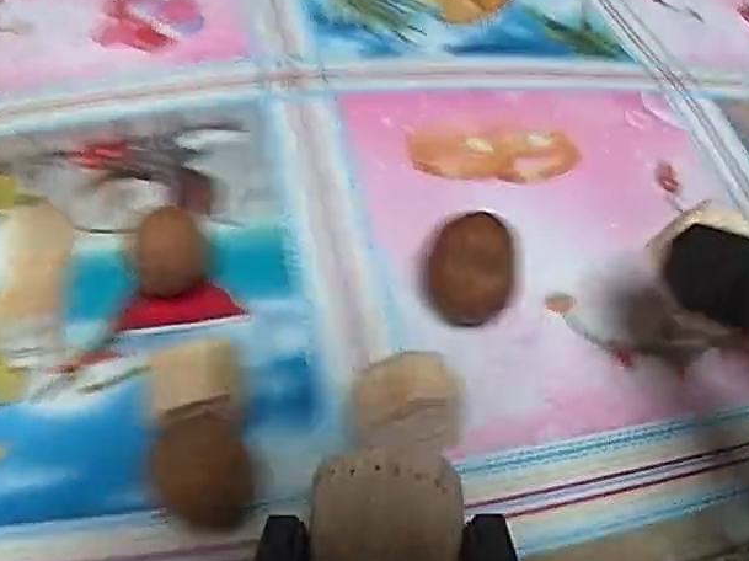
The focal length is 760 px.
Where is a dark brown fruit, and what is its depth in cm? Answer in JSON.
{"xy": [472, 254], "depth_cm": 16.9}
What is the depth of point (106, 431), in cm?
15.5
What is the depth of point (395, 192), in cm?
20.5
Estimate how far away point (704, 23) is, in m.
0.297
